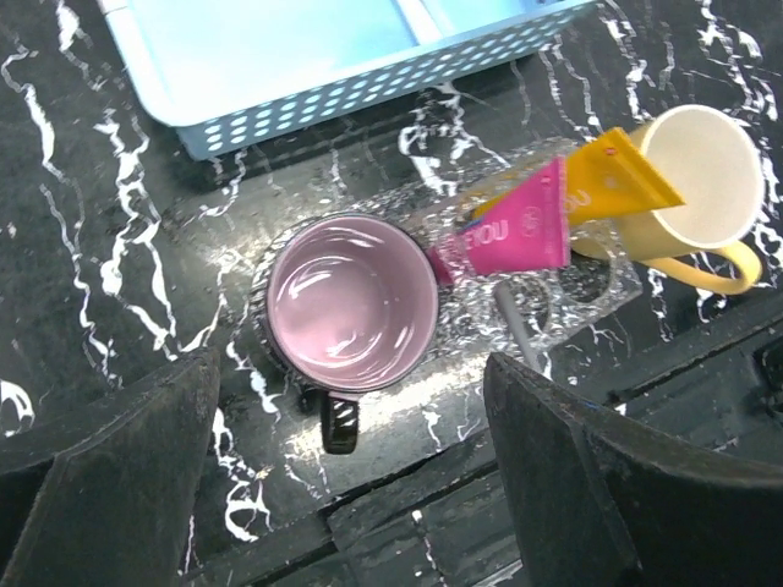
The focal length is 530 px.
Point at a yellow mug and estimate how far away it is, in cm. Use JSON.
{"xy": [693, 143], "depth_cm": 30.1}
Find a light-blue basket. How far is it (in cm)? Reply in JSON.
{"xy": [250, 67], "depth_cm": 34.9}
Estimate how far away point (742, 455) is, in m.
0.402
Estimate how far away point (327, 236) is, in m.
0.279
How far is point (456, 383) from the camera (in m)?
0.361
